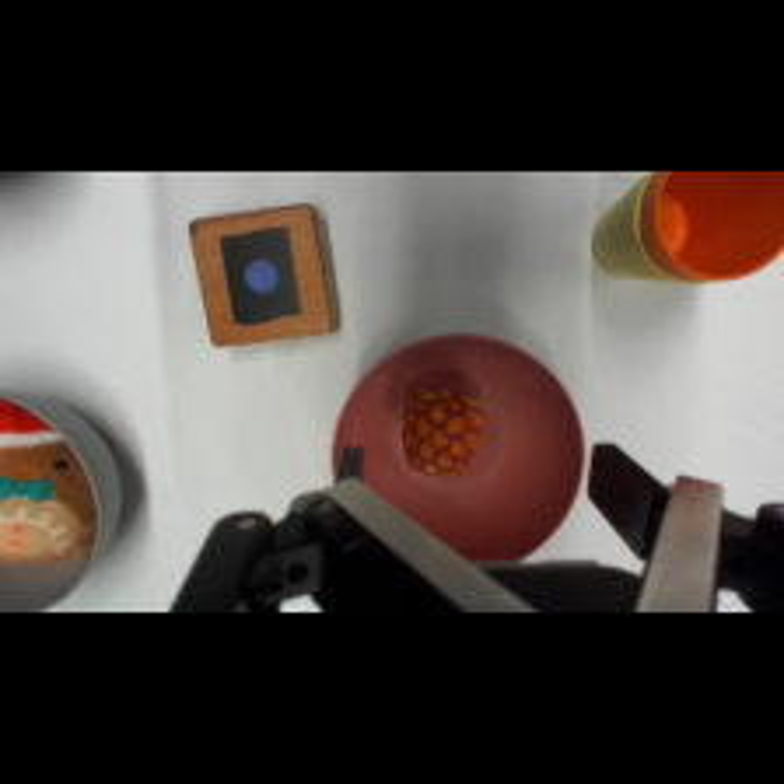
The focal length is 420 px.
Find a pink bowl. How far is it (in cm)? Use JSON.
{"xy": [526, 498], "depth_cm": 33.1}
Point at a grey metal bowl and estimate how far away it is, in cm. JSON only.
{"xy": [106, 474], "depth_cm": 31.7}
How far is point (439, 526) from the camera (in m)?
0.349
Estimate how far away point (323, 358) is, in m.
0.344
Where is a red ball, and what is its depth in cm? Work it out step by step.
Position in the image: (446, 428)
Edge pixels: (442, 386), (442, 474)
Apparent span = 474 - 386 = 88 px
Real span ≈ 7.0 cm
Depth = focal length · real span / apparent span = 420 · 7.0 / 88 = 33.4 cm
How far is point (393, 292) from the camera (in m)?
0.336
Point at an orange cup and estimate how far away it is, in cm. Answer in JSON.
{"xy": [701, 225], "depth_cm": 28.9}
